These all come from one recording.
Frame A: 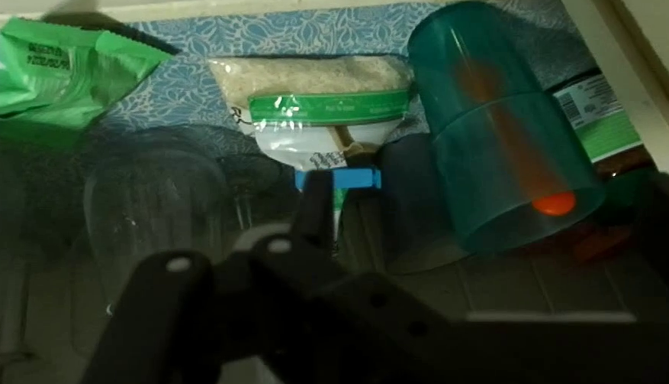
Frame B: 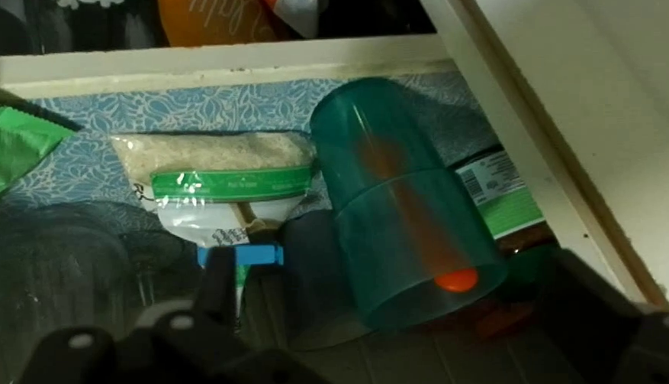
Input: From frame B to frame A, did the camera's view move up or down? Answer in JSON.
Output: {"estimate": "down"}
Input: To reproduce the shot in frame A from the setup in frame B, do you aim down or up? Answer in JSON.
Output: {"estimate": "down"}
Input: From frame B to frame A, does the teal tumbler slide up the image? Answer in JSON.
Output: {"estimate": "yes"}
